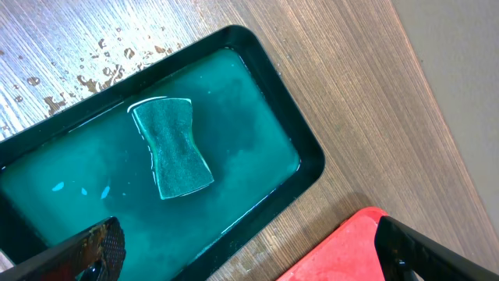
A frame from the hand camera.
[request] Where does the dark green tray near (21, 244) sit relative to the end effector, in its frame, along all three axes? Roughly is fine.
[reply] left: 18 centimetres / down: 9 centimetres / forward: 7 centimetres
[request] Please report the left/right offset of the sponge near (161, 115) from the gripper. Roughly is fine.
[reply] left: 8 centimetres
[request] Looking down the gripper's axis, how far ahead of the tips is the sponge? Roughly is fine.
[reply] 15 centimetres
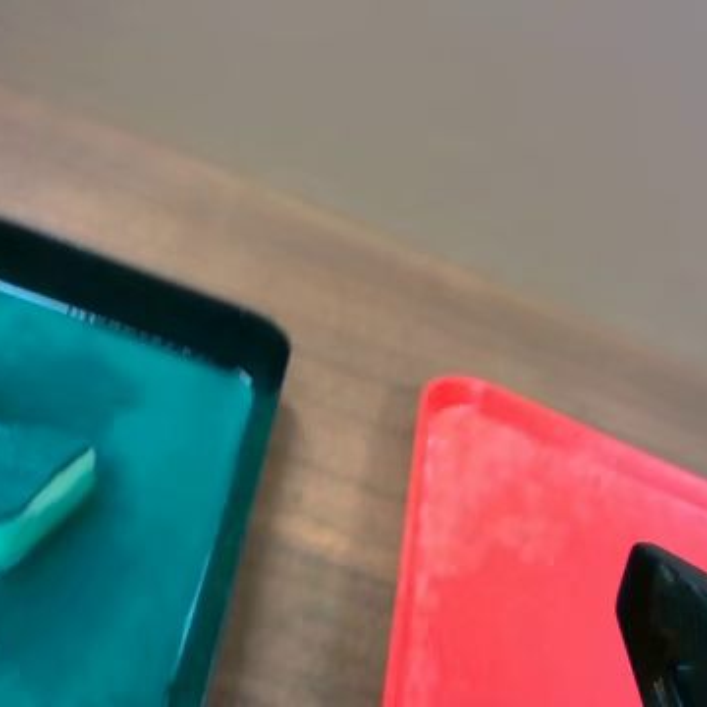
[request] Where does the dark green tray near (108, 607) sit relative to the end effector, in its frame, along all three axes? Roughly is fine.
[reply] left: 7 centimetres / down: 11 centimetres / forward: 10 centimetres
